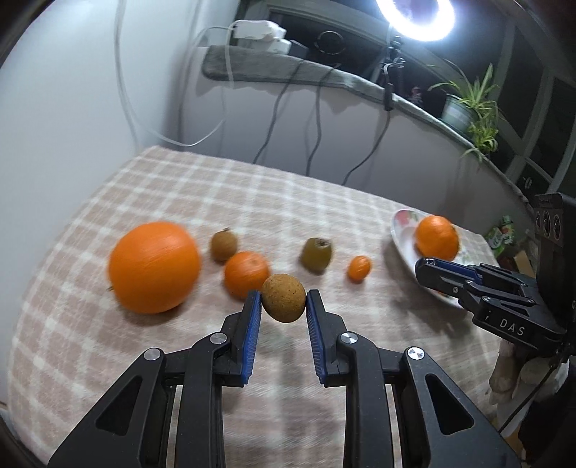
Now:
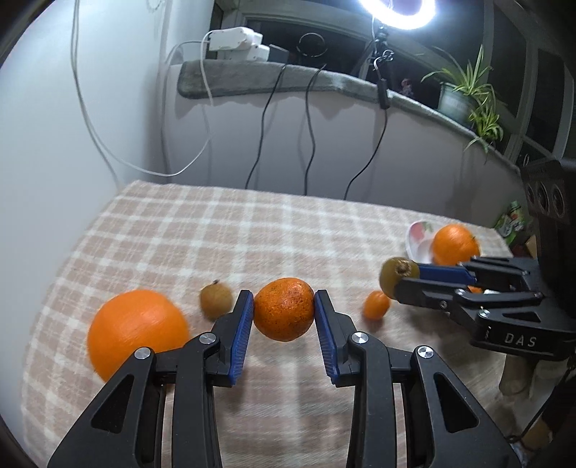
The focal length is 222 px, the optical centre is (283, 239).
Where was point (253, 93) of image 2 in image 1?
[270, 81]
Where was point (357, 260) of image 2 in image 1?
[346, 232]
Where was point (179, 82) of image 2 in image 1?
[204, 63]
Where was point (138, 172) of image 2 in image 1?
[157, 139]
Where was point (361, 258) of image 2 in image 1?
[350, 231]
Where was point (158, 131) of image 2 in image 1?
[178, 105]
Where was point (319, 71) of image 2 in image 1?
[332, 69]
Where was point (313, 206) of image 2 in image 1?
[312, 185]
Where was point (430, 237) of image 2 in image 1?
[414, 224]
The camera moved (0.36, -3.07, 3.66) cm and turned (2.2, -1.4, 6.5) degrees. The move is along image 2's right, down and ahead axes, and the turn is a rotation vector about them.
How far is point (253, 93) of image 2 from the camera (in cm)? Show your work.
In image 1: (270, 81)
Lens distortion: too large to triangulate
Estimated depth: about 35.7 cm
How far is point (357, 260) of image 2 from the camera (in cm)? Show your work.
In image 1: (346, 232)
Lens distortion: small
Without the rotation = (346, 232) rotated by (-2.2, 1.4, -6.5) degrees = (351, 233)
Parallax in y = 233 - 260 = -27 px
Pixels from centre = 233 - 239 = -6 px
Depth = (focal length * move down - pixels from centre * move ahead) / parallax = (222 * (-3.07) - (-6) * 3.66) / (-27) = (-681.54 - (-21.96)) / (-27) = -659.58 / (-27) = 24.4 cm
